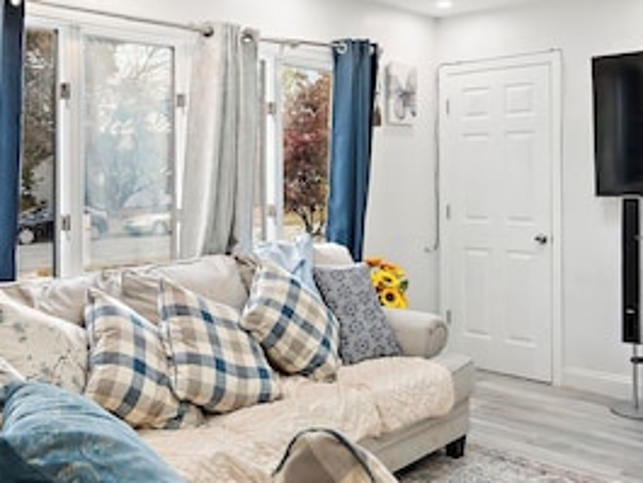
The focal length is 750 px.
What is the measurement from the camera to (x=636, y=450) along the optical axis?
3.72 meters

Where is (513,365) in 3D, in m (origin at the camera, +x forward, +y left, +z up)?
(5.05, -1.28, -0.82)

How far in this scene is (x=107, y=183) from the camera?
3553mm

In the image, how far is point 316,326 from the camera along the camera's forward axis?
326cm

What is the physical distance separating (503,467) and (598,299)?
63.2 inches

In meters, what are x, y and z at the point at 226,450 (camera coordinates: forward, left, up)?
(2.41, 0.30, -0.65)

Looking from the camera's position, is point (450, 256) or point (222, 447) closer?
point (222, 447)

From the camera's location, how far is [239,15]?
402 cm

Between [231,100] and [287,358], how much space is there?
1414 mm

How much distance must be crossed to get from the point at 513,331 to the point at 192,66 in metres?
2.73

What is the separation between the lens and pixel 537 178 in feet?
15.8

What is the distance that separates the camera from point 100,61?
3.49 m

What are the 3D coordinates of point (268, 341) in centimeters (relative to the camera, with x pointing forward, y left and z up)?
(314, 22, -41)

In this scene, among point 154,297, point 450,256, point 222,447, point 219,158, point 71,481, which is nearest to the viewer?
point 71,481

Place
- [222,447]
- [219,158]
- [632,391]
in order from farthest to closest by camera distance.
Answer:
[632,391], [219,158], [222,447]

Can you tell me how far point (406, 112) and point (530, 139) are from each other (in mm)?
834

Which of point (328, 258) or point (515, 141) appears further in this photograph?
point (515, 141)

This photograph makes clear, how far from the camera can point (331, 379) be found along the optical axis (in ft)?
10.4

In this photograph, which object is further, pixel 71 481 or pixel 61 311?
pixel 61 311

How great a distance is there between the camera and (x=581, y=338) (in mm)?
4723

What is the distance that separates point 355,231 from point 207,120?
122cm

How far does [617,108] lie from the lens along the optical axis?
4.30 meters

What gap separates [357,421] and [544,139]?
2.67 meters
